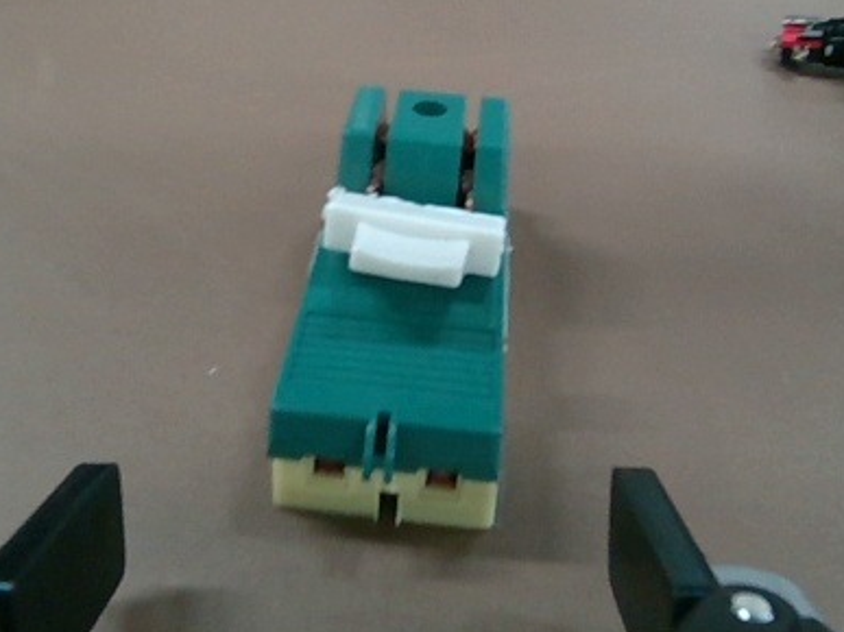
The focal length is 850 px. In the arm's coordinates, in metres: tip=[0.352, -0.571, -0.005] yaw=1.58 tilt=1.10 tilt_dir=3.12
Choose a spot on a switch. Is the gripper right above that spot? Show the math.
Switch: at (393, 321)
Spot straight below the gripper: (366, 516)
Gap right in the picture ~ 0.004 m
Gap up in the picture ~ 0.025 m
Picture right, in the arm's axes = (cos(yaw), sin(yaw)) = (cos(1.58), sin(1.58)) = (-0.009, 1.000)
Picture up, in the arm's axes = (-sin(yaw), cos(yaw)) = (-1.000, -0.009)
Move = gap right * picture right + gap up * picture up = 0.004 * (-0.009, 1.000) + 0.025 * (-1.000, -0.009) = (-0.025, 0.004) m
New position = tip + move = (0.352, -0.571) + (-0.025, 0.004) = (0.327, -0.567) m
Distance to move = sqrt((-0.025)**2 + 0.004**2) = 0.025 m
Lined up (within 0.02 m)? 0.025 >= 0.02, so no
